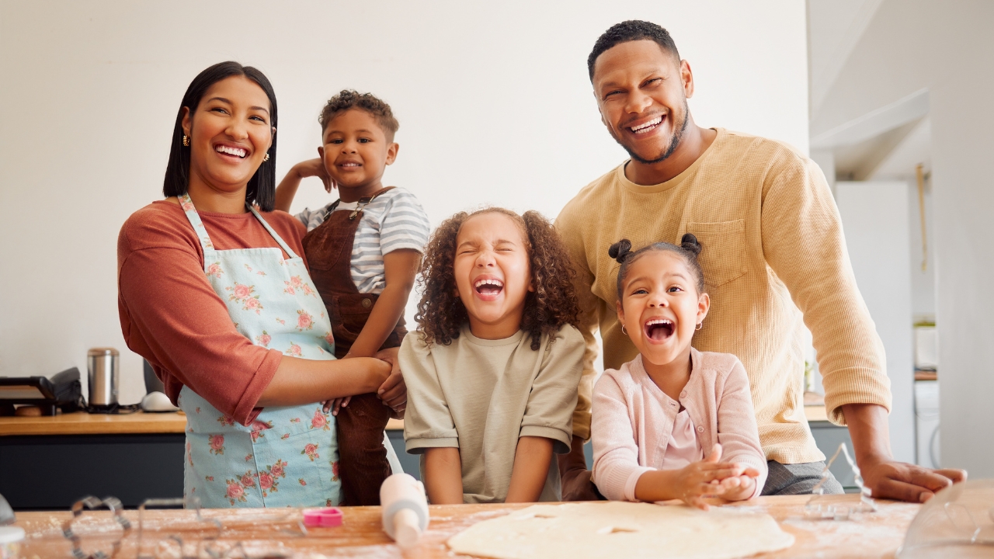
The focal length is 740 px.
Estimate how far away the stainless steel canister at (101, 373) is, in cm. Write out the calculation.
Edges: (103, 347), (103, 407)
Physical size across the line of sight ≈ 20.8 cm
Size in the image = 407 − 347 = 60 px
Depth = focal length × physical size / size in the image = 740 × 20.8 / 60 = 256.5 cm
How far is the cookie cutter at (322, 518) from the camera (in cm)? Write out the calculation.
Edges: (303, 518), (342, 516)
Physical size across the line of sight ≈ 4.8 cm
Size in the image = √((342 − 303)² + (518 − 516)²) = 39 px
Depth = focal length × physical size / size in the image = 740 × 4.8 / 39 = 91.1 cm
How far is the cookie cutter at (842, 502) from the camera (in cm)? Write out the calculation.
Edges: (841, 443), (841, 519)
Physical size across the line of sight ≈ 9.7 cm
Size in the image = 519 − 443 = 76 px
Depth = focal length × physical size / size in the image = 740 × 9.7 / 76 = 94.4 cm
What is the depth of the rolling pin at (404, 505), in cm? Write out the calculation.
Edges: (401, 472), (408, 548)
Physical size across the line of sight ≈ 8.4 cm
Size in the image = √((408 − 401)² + (548 − 472)²) = 76 px
Depth = focal length × physical size / size in the image = 740 × 8.4 / 76 = 81.8 cm
